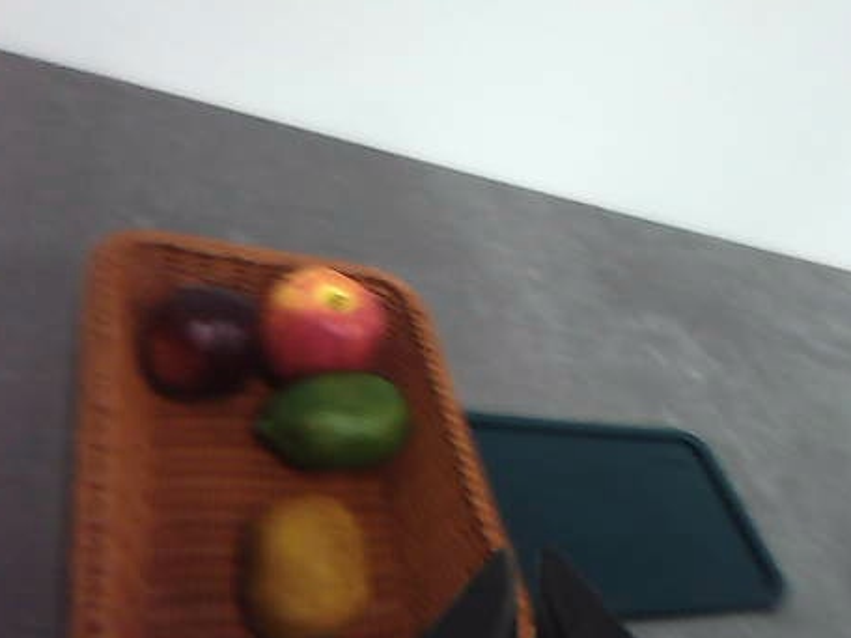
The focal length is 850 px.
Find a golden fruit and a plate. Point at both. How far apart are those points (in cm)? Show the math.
Golden fruit: pixel (308, 569), depth ≈ 38.4 cm
Plate: pixel (622, 515), depth ≈ 59.3 cm
Gap across the image ≈ 16.6 cm
Depth gap = 59.3 - 38.4 = 20.9 cm
Total distance = sqrt(gap across the image^2 + depth gap^2) = sqrt(16.6^2 + 20.9^2) = 26.7 cm
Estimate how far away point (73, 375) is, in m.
0.474
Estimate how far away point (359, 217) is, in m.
0.732
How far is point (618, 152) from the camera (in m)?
0.934
